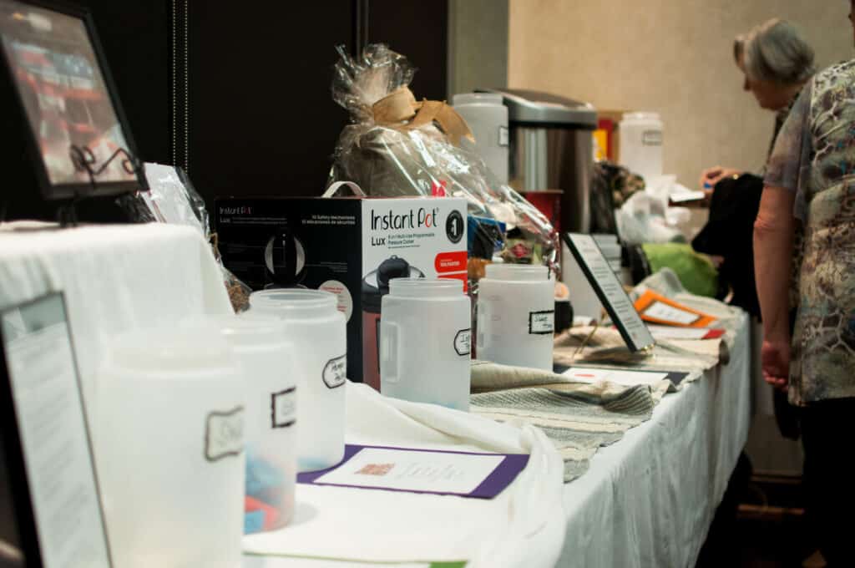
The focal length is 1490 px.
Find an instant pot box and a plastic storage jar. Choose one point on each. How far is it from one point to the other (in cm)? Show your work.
Instant pot box: at (344, 252), depth ≈ 233.3 cm
Plastic storage jar: at (265, 418), depth ≈ 166.9 cm
Offset across the image ≈ 20.6 cm
Depth offset = 233.3 − 166.9 = 66.4 cm
Straight-line distance = √(offset across the image² + depth offset²) = √(20.6² + 66.4²) = 69.5 cm
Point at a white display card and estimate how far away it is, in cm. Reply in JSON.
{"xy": [414, 469], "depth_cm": 197.4}
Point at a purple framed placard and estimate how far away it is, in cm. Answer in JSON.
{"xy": [479, 492], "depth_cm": 186.3}
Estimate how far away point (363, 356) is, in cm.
236.8
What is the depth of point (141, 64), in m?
2.523
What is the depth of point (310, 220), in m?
2.352
